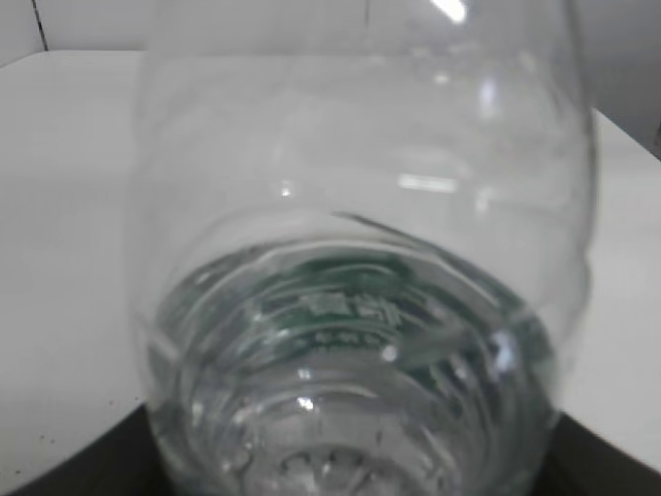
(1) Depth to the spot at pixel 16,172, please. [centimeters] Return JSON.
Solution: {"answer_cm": 27.9}
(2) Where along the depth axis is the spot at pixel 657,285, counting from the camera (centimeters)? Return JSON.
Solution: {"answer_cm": 19.0}
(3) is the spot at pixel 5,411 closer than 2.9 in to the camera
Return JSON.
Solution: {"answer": false}
